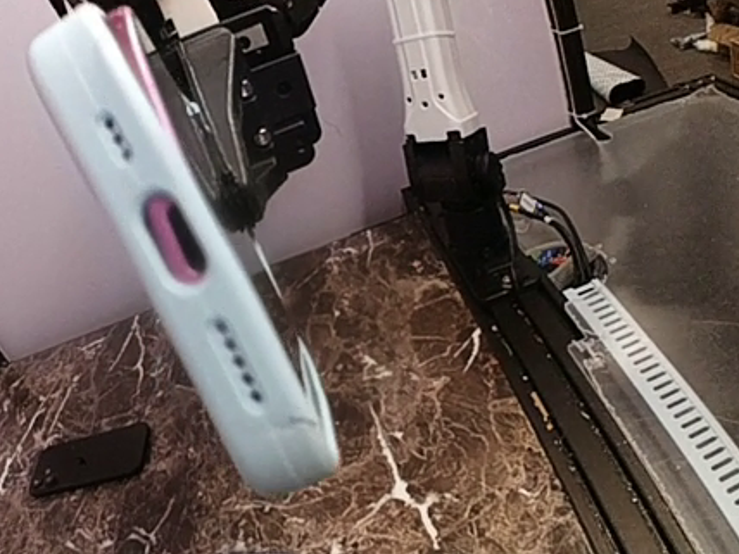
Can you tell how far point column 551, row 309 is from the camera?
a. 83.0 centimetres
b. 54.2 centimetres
b
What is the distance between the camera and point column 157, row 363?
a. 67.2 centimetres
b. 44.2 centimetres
a
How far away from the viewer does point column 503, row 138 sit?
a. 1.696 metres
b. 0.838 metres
b
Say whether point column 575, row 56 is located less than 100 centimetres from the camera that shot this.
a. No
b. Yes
b
